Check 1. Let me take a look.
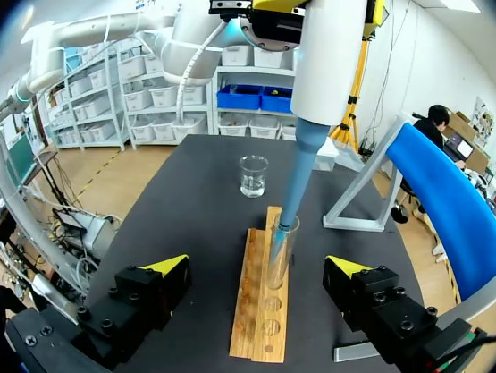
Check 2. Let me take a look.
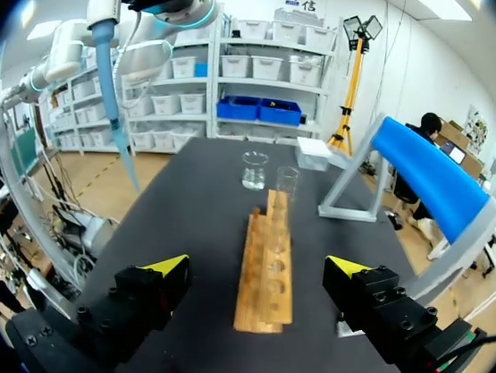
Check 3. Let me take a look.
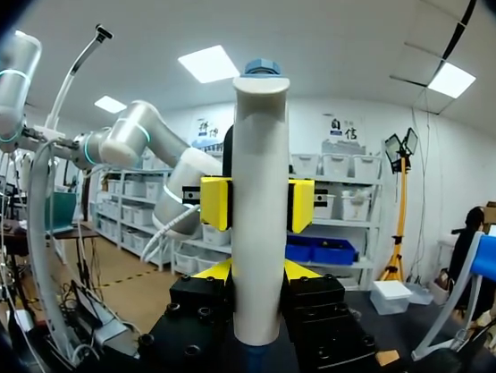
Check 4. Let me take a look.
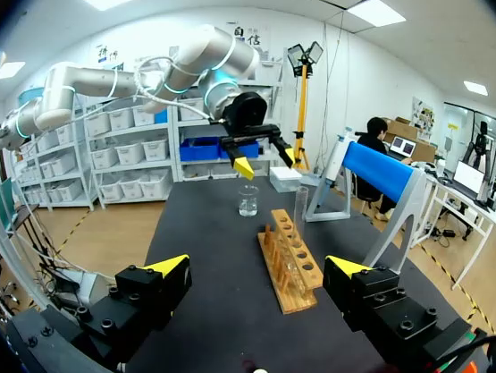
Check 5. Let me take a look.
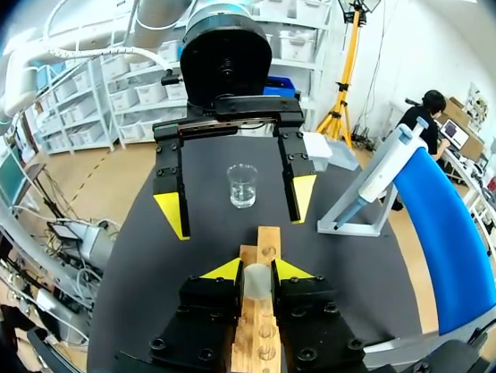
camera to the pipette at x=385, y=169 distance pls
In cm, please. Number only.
19.9
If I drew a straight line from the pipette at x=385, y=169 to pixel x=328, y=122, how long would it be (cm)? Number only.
167.8
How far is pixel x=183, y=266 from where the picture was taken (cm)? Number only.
33.2
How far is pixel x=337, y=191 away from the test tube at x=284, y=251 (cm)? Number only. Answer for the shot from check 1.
39.7
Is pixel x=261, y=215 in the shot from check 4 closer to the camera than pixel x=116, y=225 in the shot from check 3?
yes
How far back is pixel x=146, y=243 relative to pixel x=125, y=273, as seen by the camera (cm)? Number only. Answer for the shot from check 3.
62.8
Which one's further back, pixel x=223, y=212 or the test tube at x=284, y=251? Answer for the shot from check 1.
pixel x=223, y=212
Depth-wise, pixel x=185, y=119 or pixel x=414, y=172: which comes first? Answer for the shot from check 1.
pixel x=414, y=172
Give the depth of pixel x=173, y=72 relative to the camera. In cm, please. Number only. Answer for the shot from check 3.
209.1
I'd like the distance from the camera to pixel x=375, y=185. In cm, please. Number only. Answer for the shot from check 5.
21.8
